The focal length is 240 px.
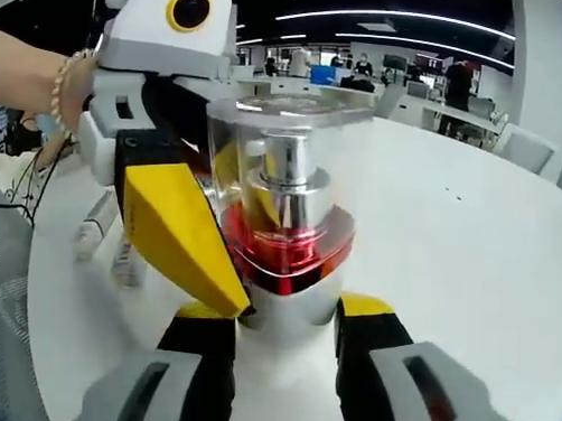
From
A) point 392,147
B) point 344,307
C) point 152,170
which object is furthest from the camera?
point 392,147

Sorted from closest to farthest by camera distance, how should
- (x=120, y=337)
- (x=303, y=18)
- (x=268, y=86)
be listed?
(x=120, y=337) → (x=268, y=86) → (x=303, y=18)

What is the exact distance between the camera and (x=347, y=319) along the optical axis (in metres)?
0.08

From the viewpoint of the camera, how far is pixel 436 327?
6.24 inches

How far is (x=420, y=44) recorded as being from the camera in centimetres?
389.9

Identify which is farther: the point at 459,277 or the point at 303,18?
the point at 303,18

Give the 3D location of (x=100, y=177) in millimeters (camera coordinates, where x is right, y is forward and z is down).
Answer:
(-71, 73, -11)

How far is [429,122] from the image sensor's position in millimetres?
2117

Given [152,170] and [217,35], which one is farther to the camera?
[217,35]

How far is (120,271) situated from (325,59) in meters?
6.31

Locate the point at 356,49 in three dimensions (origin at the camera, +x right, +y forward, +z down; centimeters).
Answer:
(191.2, 475.3, -402.2)

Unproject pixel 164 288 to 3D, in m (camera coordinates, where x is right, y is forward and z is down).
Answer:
(-0.112, 0.201, 0.077)

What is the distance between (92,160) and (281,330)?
9.9 cm

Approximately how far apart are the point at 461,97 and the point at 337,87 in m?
2.37

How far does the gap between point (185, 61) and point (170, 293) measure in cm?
19.2

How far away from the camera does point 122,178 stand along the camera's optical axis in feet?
0.20

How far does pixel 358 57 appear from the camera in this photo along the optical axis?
480.0cm

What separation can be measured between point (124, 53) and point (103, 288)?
221 millimetres

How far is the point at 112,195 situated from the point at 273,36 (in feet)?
20.52

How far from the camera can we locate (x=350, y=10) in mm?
3494

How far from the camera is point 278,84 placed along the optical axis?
2792 millimetres

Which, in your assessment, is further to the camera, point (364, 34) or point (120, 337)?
point (364, 34)

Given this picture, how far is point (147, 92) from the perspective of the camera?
0.312ft
